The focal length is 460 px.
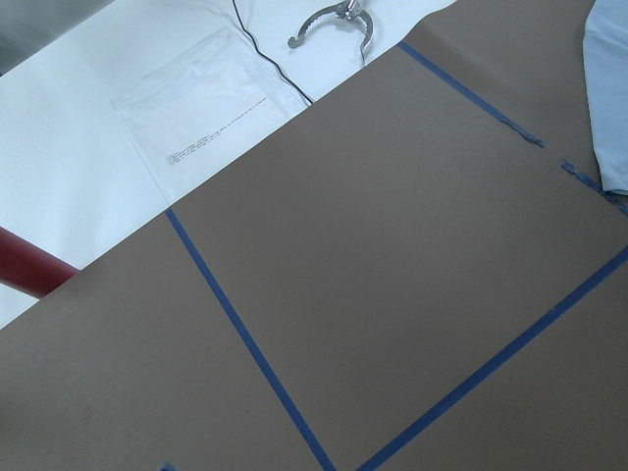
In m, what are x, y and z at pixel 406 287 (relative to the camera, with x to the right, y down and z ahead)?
(0.100, 0.054, 0.496)

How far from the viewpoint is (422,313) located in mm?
481

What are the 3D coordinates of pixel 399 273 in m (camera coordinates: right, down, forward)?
(0.094, 0.039, 0.505)

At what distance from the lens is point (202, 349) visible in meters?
0.52

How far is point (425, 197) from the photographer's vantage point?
53.8 cm

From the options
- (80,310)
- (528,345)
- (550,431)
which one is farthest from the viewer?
(80,310)

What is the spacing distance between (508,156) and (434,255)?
15.4 centimetres

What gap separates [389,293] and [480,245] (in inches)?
4.43

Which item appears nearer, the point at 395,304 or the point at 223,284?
the point at 395,304

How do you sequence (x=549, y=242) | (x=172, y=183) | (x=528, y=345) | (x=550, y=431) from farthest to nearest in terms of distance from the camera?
(x=172, y=183)
(x=549, y=242)
(x=528, y=345)
(x=550, y=431)

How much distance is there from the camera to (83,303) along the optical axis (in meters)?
0.58

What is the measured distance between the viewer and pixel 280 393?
47.7cm

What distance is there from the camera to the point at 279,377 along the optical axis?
0.48 metres

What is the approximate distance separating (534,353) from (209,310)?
1.147 feet

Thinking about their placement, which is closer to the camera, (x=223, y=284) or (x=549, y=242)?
(x=549, y=242)

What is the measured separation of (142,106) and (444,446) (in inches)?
30.32

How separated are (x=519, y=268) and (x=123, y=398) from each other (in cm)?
45.6

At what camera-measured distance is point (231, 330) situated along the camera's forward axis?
519mm

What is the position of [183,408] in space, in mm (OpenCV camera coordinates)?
(-142, 184, 492)

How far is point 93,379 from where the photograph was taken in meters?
0.53

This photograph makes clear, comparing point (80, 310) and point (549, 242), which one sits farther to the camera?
point (80, 310)

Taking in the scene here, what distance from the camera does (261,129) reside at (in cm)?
77.8

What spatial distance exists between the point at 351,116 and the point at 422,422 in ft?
1.27
